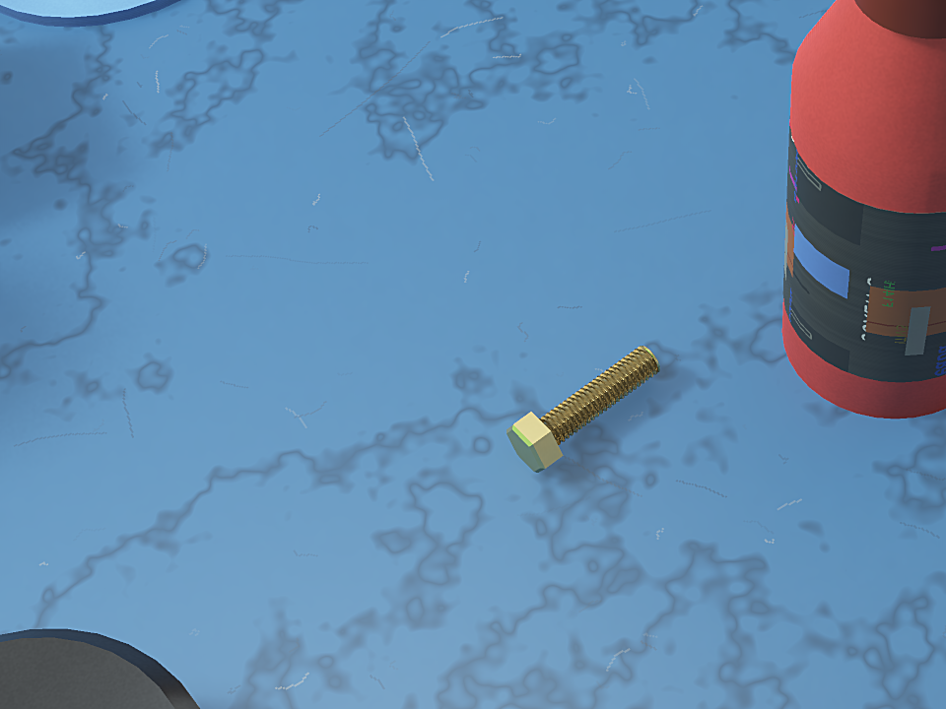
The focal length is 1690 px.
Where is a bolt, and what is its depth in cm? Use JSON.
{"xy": [579, 410], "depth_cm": 39.1}
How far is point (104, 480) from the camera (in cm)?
40.7
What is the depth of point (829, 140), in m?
0.327
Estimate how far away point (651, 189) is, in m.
0.438
